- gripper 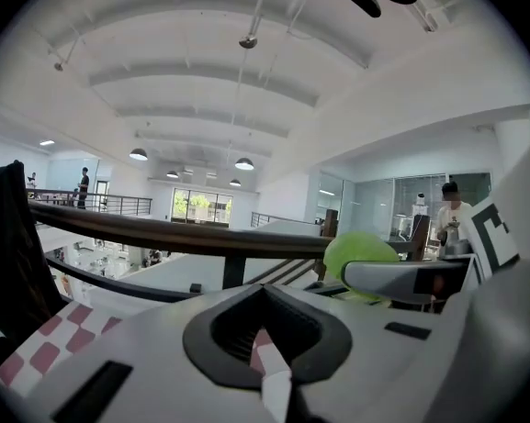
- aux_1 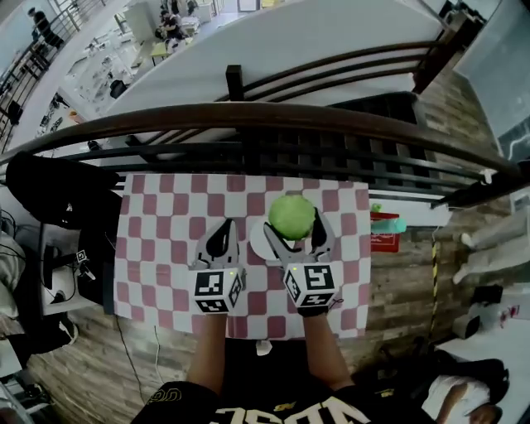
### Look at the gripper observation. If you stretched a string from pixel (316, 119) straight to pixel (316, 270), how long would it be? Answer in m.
2.82

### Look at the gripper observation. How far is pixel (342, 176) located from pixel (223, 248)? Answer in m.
3.56

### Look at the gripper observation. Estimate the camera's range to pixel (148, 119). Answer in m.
2.94

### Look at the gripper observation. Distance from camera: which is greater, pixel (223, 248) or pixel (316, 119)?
pixel (316, 119)

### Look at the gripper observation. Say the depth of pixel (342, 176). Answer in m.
3.11

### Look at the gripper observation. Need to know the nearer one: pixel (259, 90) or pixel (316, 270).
pixel (316, 270)

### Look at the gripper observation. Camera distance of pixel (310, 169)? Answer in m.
2.79

